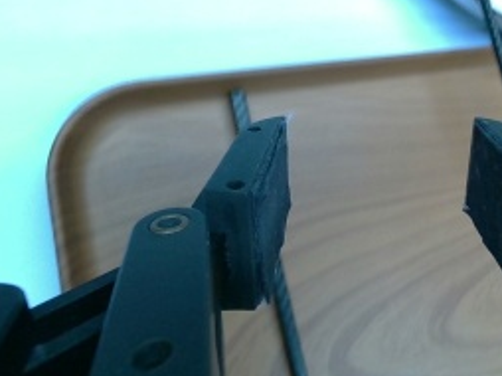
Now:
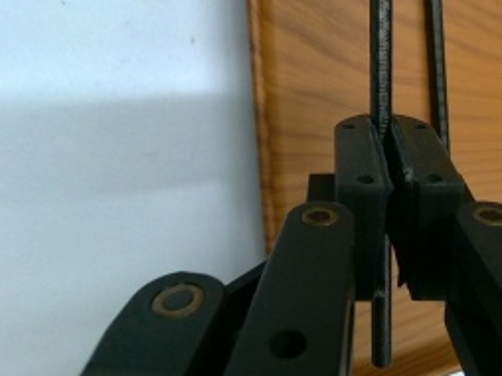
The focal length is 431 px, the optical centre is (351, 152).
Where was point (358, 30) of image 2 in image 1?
out of view
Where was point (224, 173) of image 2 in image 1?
out of view
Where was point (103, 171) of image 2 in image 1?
out of view
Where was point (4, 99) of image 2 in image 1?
out of view
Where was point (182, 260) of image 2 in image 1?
out of view
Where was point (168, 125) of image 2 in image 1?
out of view
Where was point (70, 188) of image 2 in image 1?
out of view
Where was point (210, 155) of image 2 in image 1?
out of view
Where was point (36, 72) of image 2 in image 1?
out of view
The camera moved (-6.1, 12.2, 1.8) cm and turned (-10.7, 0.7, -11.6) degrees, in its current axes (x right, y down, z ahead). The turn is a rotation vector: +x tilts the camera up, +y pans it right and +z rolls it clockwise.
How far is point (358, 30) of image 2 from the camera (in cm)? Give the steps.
Same point in image 1: out of view, so can't triangulate
Depth by eye: about 14.0 cm
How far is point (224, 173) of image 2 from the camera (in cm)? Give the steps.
Same point in image 1: out of view, so can't triangulate
Depth by eye: about 12.4 cm
